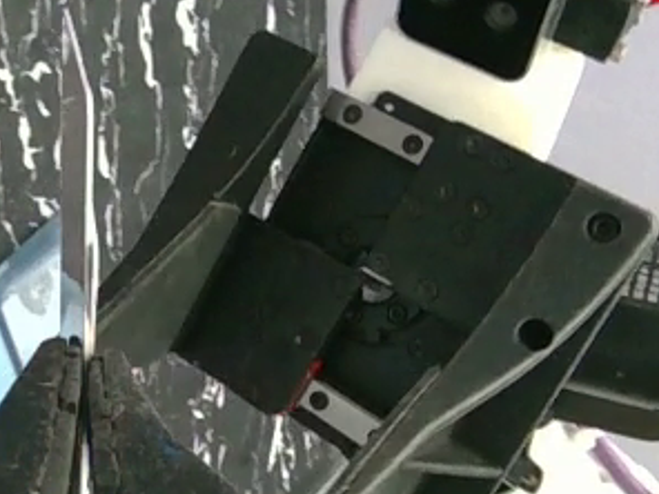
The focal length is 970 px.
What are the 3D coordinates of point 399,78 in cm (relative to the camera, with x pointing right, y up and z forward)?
(1.9, 5.0, 29.8)

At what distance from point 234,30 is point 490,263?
465 mm

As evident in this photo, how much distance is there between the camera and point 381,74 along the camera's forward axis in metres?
0.301

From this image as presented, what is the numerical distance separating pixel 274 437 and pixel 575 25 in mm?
602

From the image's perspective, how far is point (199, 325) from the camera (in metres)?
0.293

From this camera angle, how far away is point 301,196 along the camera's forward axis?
29.7 cm

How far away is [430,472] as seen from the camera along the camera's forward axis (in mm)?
269

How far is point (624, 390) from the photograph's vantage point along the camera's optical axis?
13.27 inches

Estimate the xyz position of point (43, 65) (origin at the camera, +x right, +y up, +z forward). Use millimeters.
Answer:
(-153, 98, 500)

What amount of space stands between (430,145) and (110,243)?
0.336m

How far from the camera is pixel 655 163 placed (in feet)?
2.699

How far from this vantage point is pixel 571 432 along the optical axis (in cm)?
41.9

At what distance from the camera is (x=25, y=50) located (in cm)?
48.5

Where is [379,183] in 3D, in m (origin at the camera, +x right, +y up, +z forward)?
(0.013, 0.019, 0.292)

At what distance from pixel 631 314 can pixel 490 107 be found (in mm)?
87

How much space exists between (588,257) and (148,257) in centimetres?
10.7

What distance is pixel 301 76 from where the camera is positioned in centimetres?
27.6
